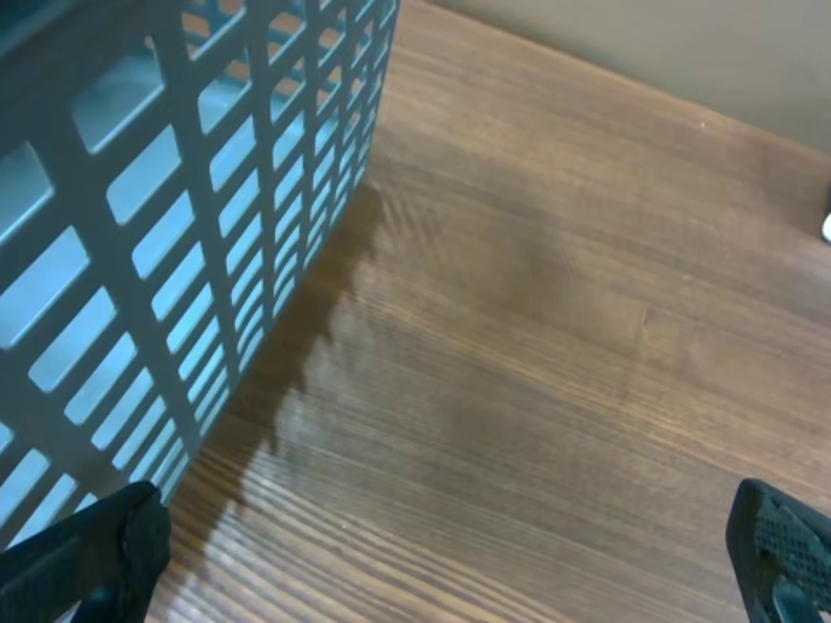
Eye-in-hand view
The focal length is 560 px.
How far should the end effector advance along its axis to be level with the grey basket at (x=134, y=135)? About 55 millimeters
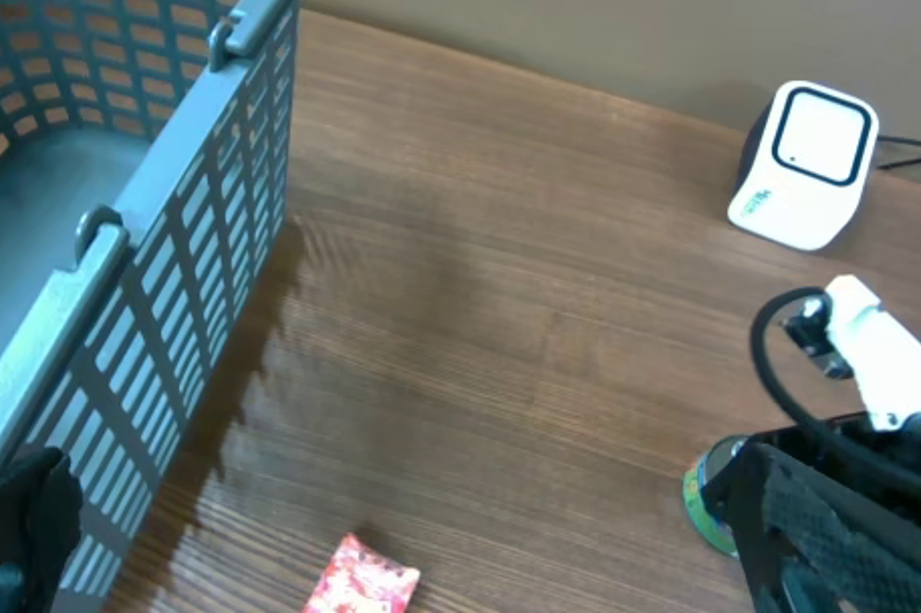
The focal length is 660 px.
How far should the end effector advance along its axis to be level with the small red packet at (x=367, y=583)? About 181 millimeters
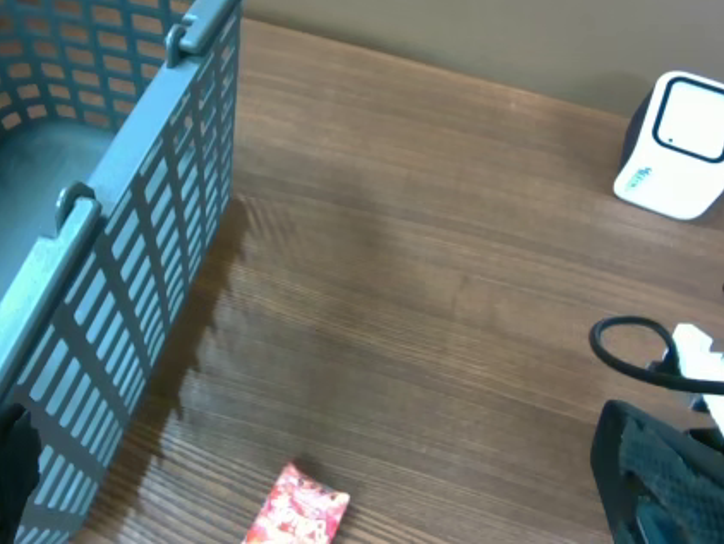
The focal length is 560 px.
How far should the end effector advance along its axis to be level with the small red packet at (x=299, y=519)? About 178 millimeters
